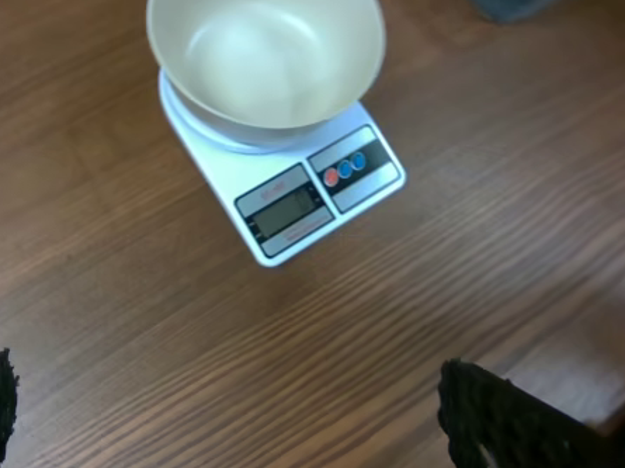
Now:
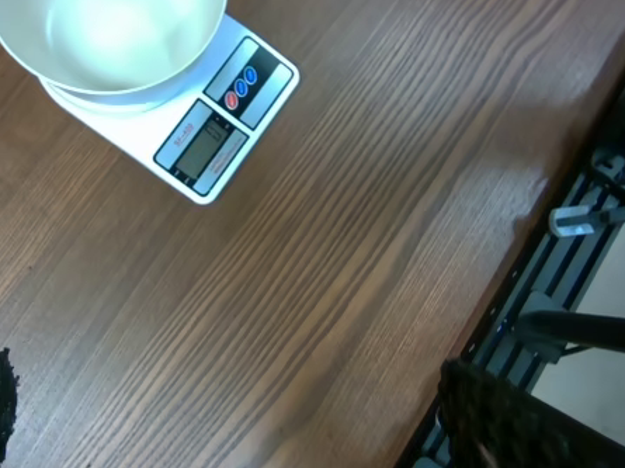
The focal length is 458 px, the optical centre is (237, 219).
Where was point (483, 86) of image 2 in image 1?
[588, 264]
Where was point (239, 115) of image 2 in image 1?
[333, 194]
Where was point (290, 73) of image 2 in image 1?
[396, 175]
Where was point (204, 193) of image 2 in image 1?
[270, 255]
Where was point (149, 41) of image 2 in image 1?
[277, 93]
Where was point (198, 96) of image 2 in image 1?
[301, 160]
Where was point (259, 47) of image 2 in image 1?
[375, 138]
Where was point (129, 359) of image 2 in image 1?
[124, 393]
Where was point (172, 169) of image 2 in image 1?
[248, 218]
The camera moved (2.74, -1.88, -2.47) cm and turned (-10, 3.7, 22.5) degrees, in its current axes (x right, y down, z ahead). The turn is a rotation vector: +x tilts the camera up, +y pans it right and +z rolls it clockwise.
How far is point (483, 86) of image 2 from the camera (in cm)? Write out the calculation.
In image 1: (588, 264)
Lens distortion: small
With the camera's turn undone = (588, 264) rotated by (10, -3.7, -22.5) degrees = (527, 56)
Parallax in x = 527 - 483 = 44 px
Pixels from centre = 527 - 237 = 290 px
Depth = (focal length * move right - pixels from centre * move ahead) / parallax = (458 * 2.74 - 290 * (-2.47)) / 44 = (1254.92 - (-716.3)) / 44 = 1971.22 / 44 = 44.8 cm
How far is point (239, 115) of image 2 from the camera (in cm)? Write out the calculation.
In image 1: (333, 194)
Lens distortion: small
With the camera's turn undone = (333, 194) rotated by (10, -3.7, -22.5) degrees = (273, 85)
Parallax in x = 273 - 239 = 34 px
Pixels from centre = 273 - 237 = 36 px
Depth = (focal length * move right - pixels from centre * move ahead) / parallax = (458 * 2.74 - 36 * (-2.47)) / 34 = (1254.92 - (-88.92)) / 34 = 1343.84 / 34 = 39.5 cm
